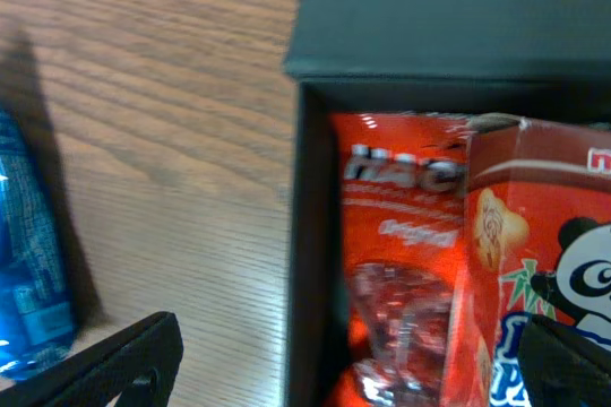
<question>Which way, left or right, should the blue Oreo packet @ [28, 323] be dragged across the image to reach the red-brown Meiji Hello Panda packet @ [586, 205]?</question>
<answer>Right.</answer>
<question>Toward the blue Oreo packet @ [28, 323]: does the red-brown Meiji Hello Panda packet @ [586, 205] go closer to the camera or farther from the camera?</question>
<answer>Farther.</answer>
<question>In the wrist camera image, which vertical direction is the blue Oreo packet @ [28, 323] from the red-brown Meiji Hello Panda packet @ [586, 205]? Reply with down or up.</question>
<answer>Down.</answer>
